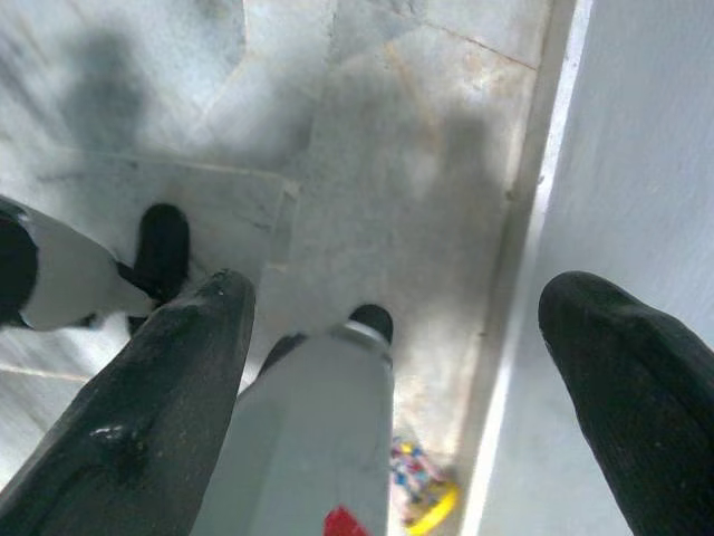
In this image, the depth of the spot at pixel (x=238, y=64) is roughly 24.5 in.
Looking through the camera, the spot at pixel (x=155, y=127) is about 24.6 in away.
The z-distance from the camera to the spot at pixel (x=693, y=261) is 13.0 in.
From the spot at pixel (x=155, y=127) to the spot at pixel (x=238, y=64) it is 5.6 in.
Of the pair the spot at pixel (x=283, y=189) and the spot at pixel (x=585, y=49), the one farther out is the spot at pixel (x=283, y=189).
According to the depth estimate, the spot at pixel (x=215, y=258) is 25.4 in from the camera.
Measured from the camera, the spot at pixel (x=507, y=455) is 22.7 in away.
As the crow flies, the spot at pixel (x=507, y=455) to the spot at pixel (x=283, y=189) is 18.1 in.
